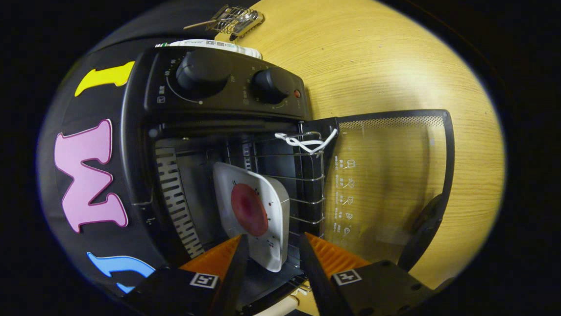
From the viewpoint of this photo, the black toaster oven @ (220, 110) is 101 mm away.
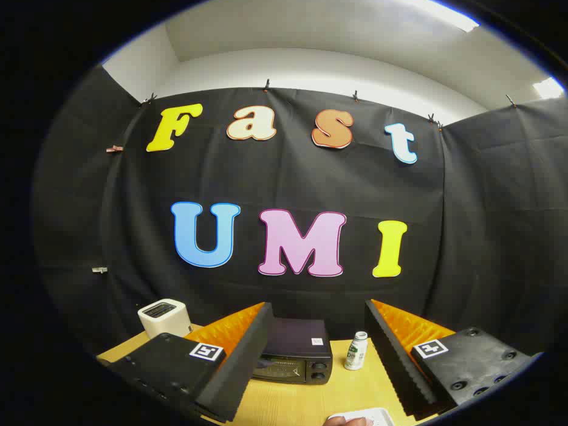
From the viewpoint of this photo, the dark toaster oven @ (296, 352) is 383 mm away.
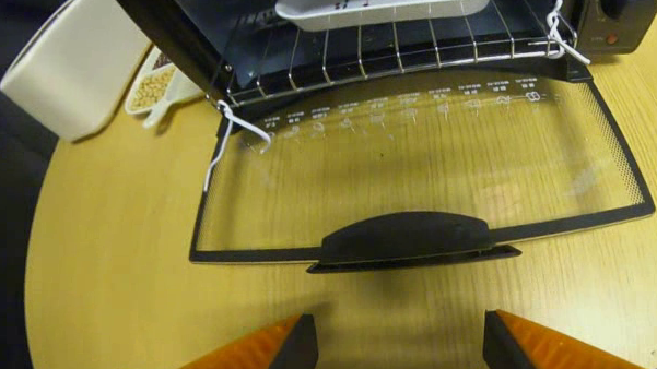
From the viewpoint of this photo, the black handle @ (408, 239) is 220 mm away.
